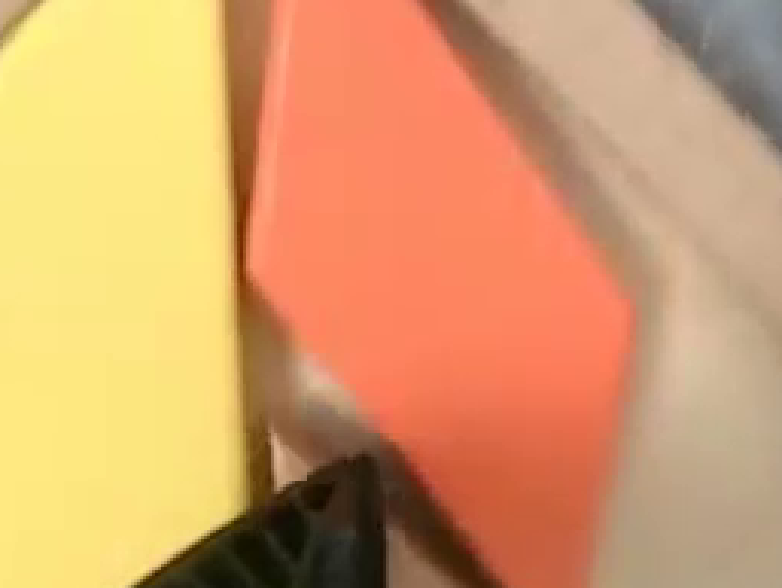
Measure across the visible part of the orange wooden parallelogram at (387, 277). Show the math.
True size: about 2.6 cm
Edge pixels: (298, 344), (537, 165)
Size in pixels = sqrt((537 - 298)^2 + (344 - 165)^2) = 299 px
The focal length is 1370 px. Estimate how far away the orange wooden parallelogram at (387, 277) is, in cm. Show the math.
Distance = focal length * true size / size in pixels = 1370 * 2.6 / 299 = 11.9 cm
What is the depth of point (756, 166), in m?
0.12
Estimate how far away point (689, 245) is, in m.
0.13
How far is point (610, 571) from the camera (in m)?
0.14
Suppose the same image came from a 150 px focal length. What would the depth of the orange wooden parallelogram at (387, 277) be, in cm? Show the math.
Distance = focal length * true size / size in pixels = 150 * 2.6 / 299 = 1.3 cm
